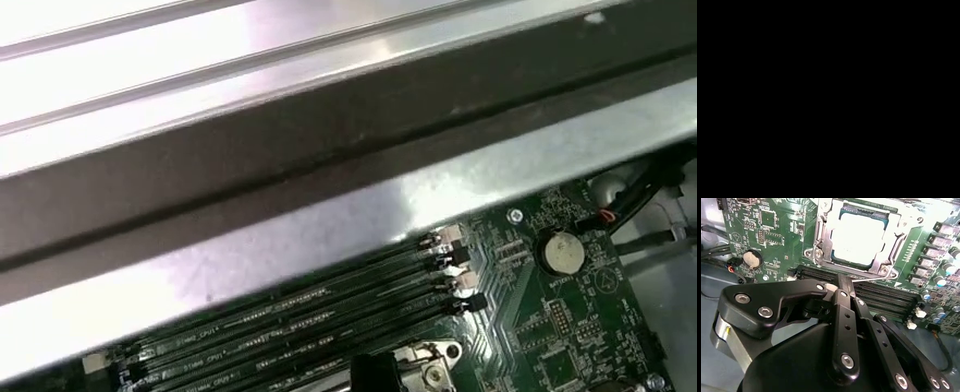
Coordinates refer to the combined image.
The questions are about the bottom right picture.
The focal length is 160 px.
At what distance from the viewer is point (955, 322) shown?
0.19 m

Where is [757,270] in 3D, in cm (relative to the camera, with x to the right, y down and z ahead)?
(-9.2, -2.9, 20.3)

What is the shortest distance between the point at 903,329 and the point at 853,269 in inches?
4.03

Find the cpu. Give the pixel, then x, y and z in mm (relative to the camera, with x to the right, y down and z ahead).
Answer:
(859, 236), at (28, -53, 147)

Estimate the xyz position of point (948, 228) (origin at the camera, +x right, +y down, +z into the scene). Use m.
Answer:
(0.099, -0.055, 0.132)

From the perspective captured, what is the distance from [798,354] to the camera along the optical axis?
6.6cm

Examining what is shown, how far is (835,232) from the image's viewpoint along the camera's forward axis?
0.15 m

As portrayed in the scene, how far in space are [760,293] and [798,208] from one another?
0.11 meters

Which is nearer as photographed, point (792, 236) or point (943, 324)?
point (792, 236)

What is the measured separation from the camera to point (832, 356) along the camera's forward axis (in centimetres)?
6.4

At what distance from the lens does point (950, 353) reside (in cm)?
17.7

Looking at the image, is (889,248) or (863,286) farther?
(863,286)

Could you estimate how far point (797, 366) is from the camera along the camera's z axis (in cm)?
6.2

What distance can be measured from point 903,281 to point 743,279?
0.642ft

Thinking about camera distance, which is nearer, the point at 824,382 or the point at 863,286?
the point at 824,382

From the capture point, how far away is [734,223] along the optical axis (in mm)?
171

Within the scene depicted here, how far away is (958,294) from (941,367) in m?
0.08

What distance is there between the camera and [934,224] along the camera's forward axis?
13.7 cm
